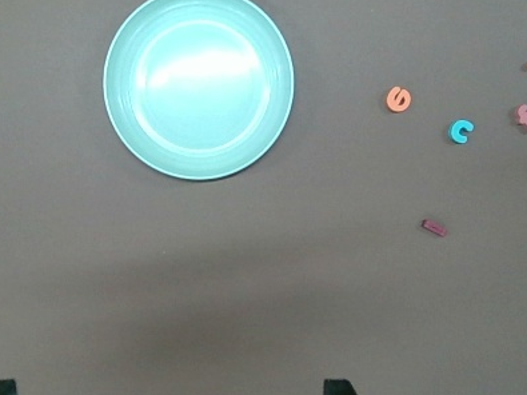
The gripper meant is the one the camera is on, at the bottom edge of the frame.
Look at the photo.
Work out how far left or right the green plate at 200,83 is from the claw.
Right by 6 mm.
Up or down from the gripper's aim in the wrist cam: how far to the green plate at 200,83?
Up by 147 mm.
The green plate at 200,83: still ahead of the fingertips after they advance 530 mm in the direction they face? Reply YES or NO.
NO.
